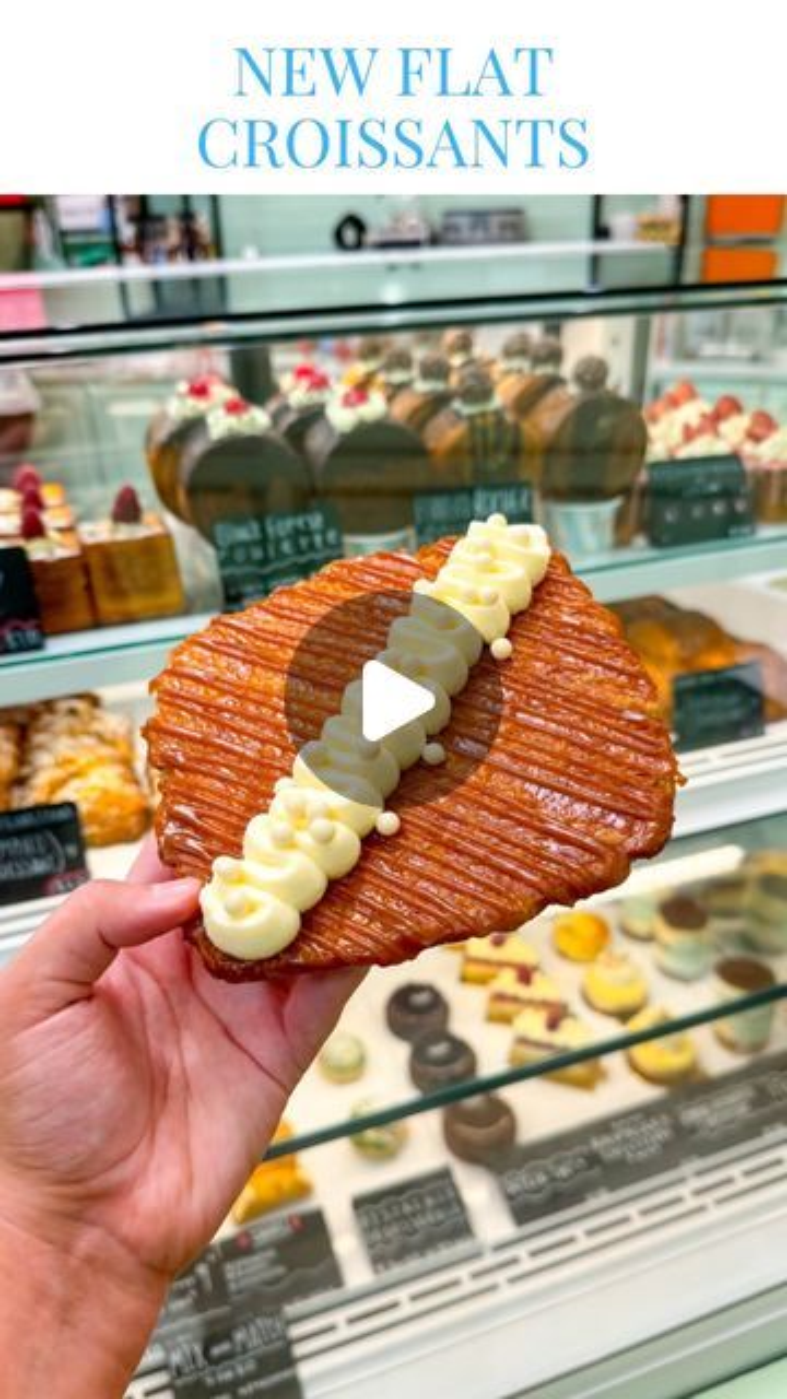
Comparing the flat croissant and the spot at pixel 44,882, the smaller distance from the camera belongs to the flat croissant.
The camera sees the white cream topping located at 359,766 at a depth of 43.6 centimeters.
In this image, the depth of the spot at pixel 374,739 is roughly 43.9 centimeters.
In this image, the depth of the spot at pixel 560,816 is roughly 44.0 centimeters.
